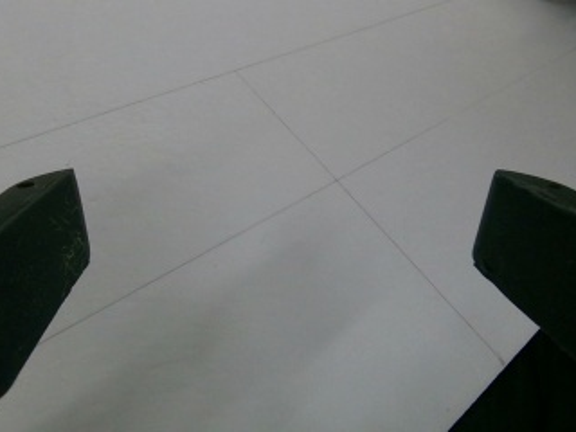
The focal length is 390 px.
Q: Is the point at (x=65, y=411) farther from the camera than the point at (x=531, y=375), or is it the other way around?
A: the point at (x=531, y=375)
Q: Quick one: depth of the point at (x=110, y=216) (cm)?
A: about 16.2 cm
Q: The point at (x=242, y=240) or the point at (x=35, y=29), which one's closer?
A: the point at (x=242, y=240)
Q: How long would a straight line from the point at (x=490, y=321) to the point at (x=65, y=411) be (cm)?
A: about 17.2 cm
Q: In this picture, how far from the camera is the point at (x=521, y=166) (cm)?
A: about 24.0 cm
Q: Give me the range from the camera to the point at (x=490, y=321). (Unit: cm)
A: about 17.9 cm
